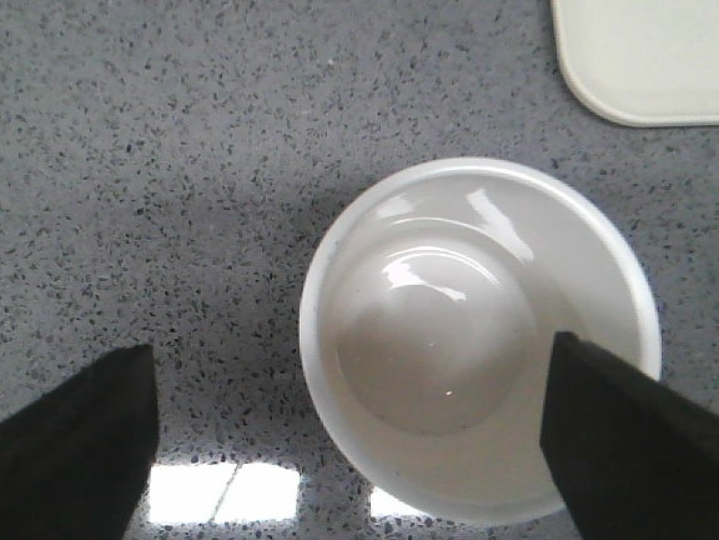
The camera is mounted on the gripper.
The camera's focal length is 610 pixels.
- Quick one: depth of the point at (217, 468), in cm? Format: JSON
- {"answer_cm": 23.7}
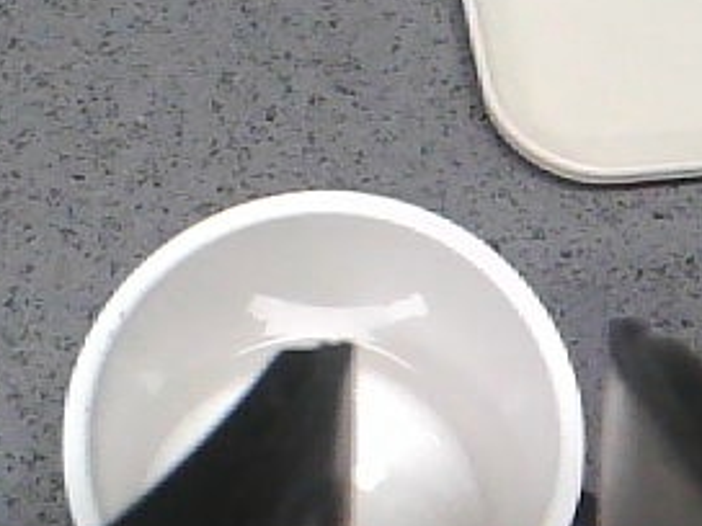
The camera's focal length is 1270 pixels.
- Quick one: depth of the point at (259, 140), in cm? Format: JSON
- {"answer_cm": 36.5}
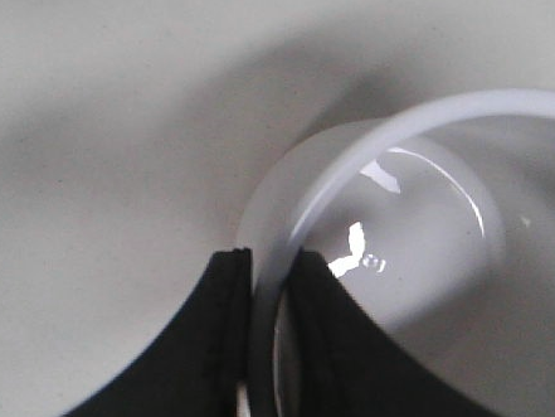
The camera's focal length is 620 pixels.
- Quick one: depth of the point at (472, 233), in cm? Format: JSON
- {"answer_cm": 19.5}
